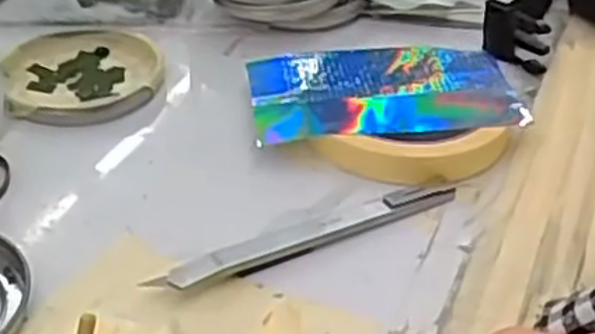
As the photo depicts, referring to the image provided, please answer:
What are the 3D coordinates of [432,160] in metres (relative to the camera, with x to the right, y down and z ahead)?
(0.058, -0.003, 0.386)

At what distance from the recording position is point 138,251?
35.5cm

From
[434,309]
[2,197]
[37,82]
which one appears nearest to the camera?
[434,309]

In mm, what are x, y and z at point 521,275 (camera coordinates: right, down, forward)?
(83, 40, 337)

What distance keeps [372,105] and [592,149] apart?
0.331 ft

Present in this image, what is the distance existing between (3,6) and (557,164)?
0.31 m

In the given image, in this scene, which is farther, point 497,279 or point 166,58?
point 166,58

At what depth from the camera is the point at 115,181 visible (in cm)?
39.3

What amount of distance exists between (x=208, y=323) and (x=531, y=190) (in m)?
0.15

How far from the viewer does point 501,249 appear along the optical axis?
352 mm

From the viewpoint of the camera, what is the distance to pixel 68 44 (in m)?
0.48

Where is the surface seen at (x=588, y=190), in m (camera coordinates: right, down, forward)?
(0.123, 0.010, 0.380)

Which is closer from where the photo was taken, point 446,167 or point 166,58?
point 446,167

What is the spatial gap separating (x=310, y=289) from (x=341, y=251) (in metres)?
0.02

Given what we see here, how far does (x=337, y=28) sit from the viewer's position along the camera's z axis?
511mm

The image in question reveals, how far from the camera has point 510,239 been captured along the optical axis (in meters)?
0.36

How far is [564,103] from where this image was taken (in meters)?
0.43

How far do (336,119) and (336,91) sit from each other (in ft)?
0.07

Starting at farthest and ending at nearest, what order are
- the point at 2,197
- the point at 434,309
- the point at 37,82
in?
the point at 37,82 → the point at 2,197 → the point at 434,309

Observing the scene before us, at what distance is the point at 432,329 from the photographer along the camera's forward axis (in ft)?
1.05

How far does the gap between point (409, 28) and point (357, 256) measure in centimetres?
21.0

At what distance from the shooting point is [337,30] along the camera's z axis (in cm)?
51.1

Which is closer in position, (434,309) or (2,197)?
(434,309)
